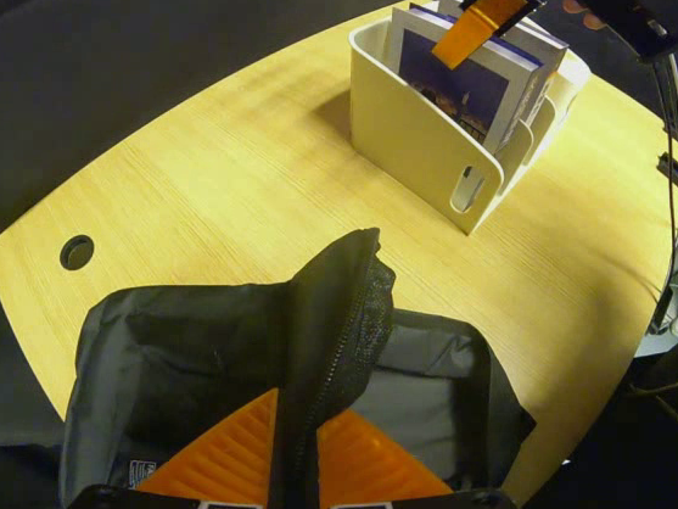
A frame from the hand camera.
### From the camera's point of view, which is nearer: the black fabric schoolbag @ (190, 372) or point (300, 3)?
The black fabric schoolbag @ (190, 372) is nearer.

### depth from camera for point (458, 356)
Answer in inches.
Point (458, 356) sits about 14.2 in away.

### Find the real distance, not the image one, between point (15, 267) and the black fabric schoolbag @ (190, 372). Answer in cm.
Looks like 36.1 cm.

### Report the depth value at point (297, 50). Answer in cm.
Roughly 65.4 cm.

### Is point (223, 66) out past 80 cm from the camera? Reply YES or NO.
NO

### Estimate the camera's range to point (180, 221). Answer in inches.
Around 18.6 in.

